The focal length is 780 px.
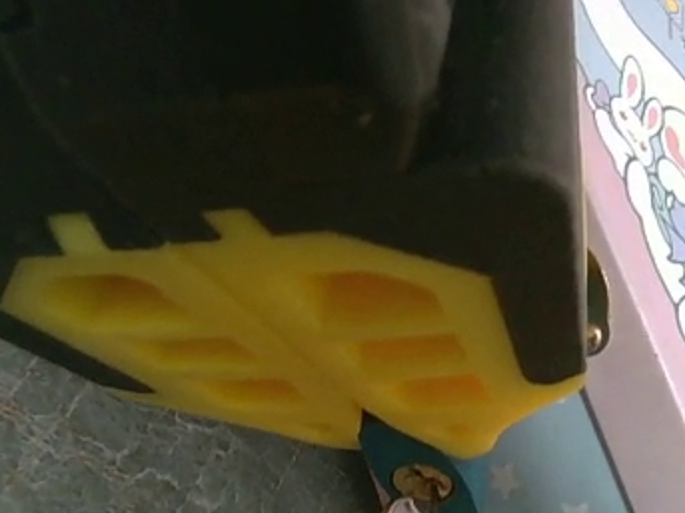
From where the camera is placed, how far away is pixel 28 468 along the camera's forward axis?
0.141m

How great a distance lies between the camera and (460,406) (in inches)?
2.98

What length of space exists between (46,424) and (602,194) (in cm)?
10.6

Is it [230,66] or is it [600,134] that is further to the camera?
[600,134]

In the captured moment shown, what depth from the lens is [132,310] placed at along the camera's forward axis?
0.062 metres

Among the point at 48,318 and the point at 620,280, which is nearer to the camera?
the point at 48,318

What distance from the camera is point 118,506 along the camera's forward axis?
0.482 ft

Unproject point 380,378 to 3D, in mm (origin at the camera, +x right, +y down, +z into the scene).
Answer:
(3, 11, 69)

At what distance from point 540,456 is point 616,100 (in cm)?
6.9

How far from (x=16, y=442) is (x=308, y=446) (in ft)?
0.194

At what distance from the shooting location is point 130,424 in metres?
0.154

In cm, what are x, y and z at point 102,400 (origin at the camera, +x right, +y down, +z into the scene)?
(-4.5, 2.7, 15.3)

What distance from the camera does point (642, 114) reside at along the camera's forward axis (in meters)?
0.150

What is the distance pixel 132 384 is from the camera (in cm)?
7.9

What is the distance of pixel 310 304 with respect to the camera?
58 mm

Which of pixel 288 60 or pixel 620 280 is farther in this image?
pixel 620 280
